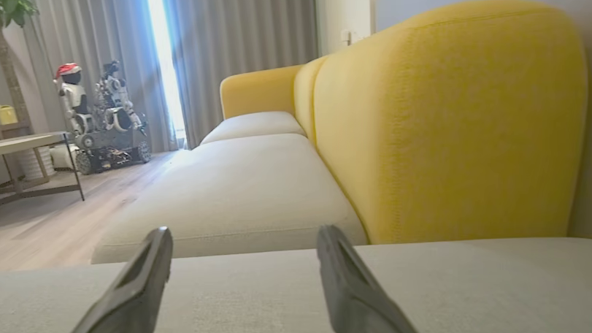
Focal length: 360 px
**Are the camera and the point at (312, 23) separated by more than 2 m? Write 1 for yes and 0 for no.**
1

**Which is farther from the spot the photo was taken from, the point at (439, 230) or the point at (146, 136)? Tell me briefly.**
Farther: the point at (146, 136)

**The point at (146, 136) from the point at (104, 118), distance? Use m. Tell me briefly.**
Around 0.44 m.

